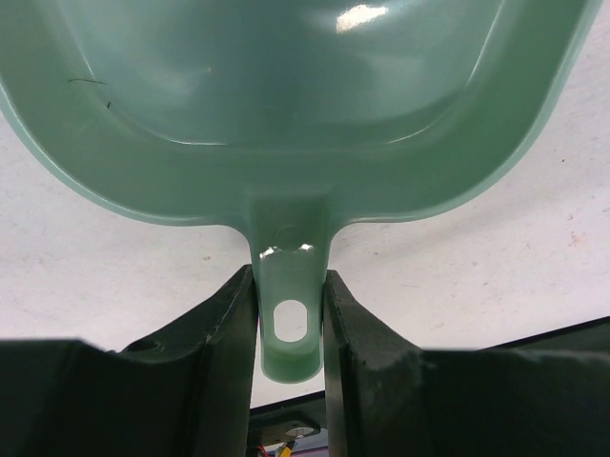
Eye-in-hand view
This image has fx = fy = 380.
* **depth to the mint-green dustpan seen at (286, 124):** 0.125 m.
* **depth to the spot at (496, 18):** 0.105 m.
* **depth to the spot at (450, 187):** 0.111 m.
